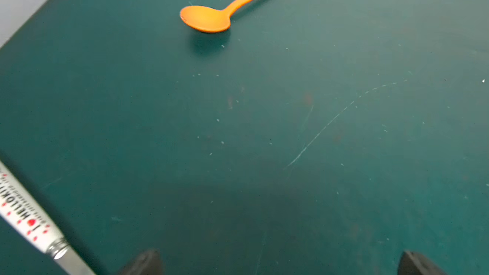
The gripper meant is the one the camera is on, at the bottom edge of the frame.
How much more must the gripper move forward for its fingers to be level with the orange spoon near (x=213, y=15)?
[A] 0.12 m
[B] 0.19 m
[B] 0.19 m
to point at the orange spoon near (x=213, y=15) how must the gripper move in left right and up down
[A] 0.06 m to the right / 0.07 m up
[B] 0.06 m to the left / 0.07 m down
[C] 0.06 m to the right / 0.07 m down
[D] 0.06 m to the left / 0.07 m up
[D] 0.06 m to the left / 0.07 m up
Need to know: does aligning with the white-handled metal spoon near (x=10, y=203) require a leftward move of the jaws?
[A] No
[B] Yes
[B] Yes
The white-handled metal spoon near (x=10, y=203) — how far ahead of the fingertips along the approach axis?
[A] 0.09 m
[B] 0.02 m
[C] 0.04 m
[C] 0.04 m
